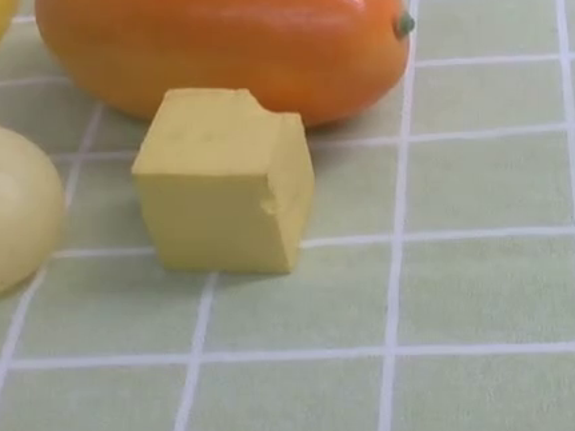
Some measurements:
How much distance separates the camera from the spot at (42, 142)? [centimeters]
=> 37.3 centimeters
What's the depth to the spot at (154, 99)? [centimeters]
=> 34.8 centimeters
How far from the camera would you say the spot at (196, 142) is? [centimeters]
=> 30.4 centimeters
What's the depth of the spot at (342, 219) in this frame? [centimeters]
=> 32.5 centimeters
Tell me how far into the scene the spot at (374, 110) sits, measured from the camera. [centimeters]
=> 35.9 centimeters
